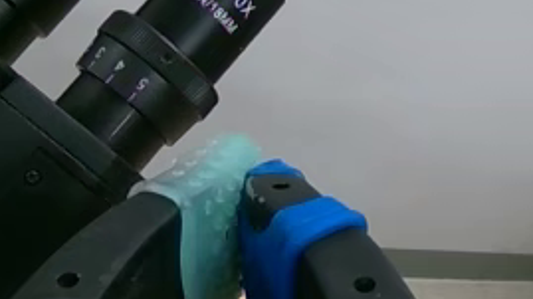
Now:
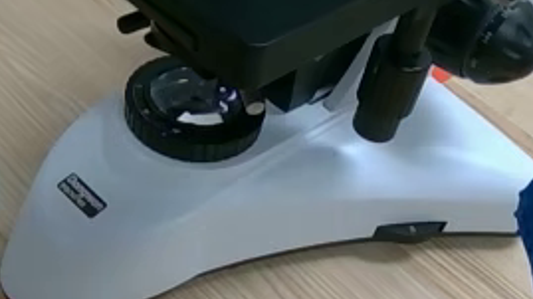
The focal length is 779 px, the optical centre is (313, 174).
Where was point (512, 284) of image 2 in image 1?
out of view
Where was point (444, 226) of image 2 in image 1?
out of view
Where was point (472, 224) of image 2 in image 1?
out of view
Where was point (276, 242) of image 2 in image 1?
out of view
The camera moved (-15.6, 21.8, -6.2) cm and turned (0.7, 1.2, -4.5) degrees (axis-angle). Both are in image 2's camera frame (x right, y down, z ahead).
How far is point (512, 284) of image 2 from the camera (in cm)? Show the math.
In image 1: out of view, so can't triangulate
Depth ≈ 44.1 cm
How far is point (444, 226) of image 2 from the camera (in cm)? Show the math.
In image 1: out of view, so can't triangulate
Depth ≈ 43.2 cm
